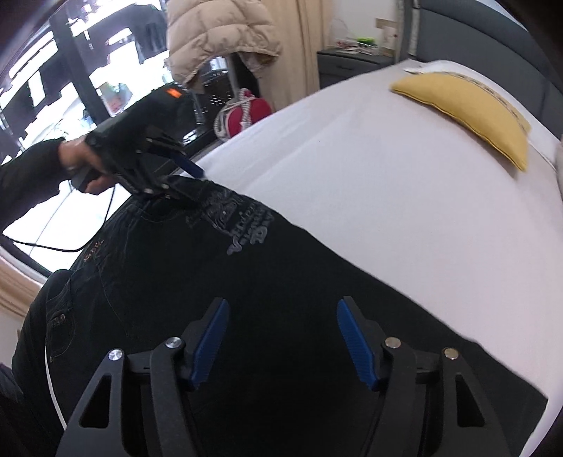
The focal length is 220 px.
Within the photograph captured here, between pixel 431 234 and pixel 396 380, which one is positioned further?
pixel 431 234

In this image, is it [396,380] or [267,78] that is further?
[267,78]

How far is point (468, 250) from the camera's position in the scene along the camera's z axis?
0.198 meters

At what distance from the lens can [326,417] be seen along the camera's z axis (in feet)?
0.408

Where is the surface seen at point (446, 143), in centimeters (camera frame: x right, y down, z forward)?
(33.7, -19.9, 31.6)

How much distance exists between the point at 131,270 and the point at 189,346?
0.196m

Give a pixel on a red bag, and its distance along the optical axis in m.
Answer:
(246, 113), 0.966 m

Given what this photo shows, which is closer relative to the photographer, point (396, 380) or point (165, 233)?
point (396, 380)

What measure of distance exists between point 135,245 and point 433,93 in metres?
0.760

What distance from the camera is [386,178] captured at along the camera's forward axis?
27.1 cm

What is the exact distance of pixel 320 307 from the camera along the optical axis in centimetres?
17.8

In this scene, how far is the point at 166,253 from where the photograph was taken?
0.218 meters

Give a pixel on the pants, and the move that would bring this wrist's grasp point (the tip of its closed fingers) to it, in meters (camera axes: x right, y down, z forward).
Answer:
(246, 281), offset (-0.034, 0.001, 0.066)

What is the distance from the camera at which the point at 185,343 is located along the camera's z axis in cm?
7.5

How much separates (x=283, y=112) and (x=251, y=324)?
16.47 inches

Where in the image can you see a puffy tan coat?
(217, 35)

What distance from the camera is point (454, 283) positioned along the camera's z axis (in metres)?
0.182

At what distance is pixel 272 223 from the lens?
22.5 cm

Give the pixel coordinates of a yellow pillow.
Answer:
(468, 113)

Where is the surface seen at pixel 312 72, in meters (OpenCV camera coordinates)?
(0.213, -1.167, 1.160)

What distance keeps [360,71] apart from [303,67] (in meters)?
0.390
